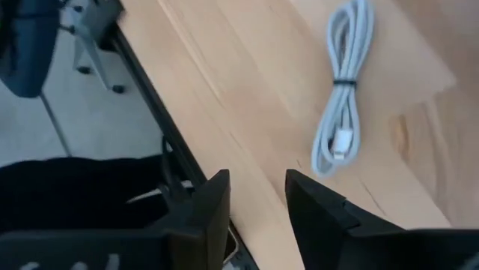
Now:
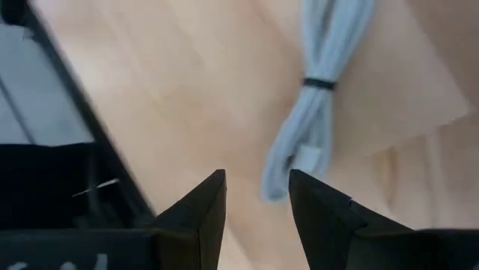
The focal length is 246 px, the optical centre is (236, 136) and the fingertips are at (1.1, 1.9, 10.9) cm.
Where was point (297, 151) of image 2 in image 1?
[335, 135]
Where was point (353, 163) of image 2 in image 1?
[375, 131]
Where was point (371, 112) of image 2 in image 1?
[385, 93]
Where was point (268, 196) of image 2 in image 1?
[318, 169]
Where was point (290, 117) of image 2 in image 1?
[326, 109]
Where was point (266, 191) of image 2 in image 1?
[316, 166]
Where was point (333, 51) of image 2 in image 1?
[351, 59]
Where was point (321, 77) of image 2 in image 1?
[345, 78]
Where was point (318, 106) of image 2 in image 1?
[346, 100]
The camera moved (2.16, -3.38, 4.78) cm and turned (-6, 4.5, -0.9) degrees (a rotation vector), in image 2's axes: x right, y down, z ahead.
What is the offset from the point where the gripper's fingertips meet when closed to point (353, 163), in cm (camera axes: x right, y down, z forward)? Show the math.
Match in image 1: (375, 131)
Lens distortion: small
Corrected for the turn = (375, 131) rotated by (6, -4.5, 0.9) degrees = (352, 108)
Disparity in y = 108 - 163 = -55 px
Pixels from centre = 108 - 136 = -28 px
Depth = (focal length * move down - pixels from centre * move ahead) / disparity = (246 * (-3.38) - (-28) * 4.78) / (-55) = (-831.48 - (-133.84)) / (-55) = -697.64 / (-55) = 12.7 cm
Right of the camera = (x - centre x) * depth / focal length = (353 - 236) * 12.7 / 246 = 6.0 cm
Down from the camera = (y - centre y) * depth / focal length = (163 - 136) * 12.7 / 246 = 1.4 cm
From the fingertips = (right, down, depth) - fingertips = (6.0, 1.4, 12.7) - (1.1, 1.9, 10.9) = (4.9, -0.5, 1.8) cm
Between the fingers? no
